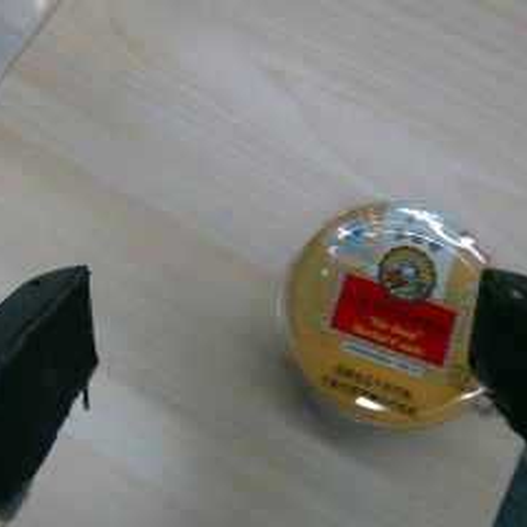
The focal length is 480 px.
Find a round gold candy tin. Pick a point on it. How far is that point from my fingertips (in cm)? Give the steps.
Where the fingertips would meet: at (278, 291), depth ~ 11.2 cm
Round gold candy tin: at (378, 295), depth ~ 14.5 cm
Ahead = object depth - fingertip depth = 14.5 - 11.2 = 3.3 cm
Right of the fingertips ~ 3.3 cm
Down from the fingertips ~ 0.3 cm
Total distance = sqrt(ahead**2 + right**2 + down**2) = sqrt(3.3**2 + 3.3**2 + 0.3**2) = 4.7 cm
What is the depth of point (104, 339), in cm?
16.4
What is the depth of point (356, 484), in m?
0.158
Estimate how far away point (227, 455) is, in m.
0.158
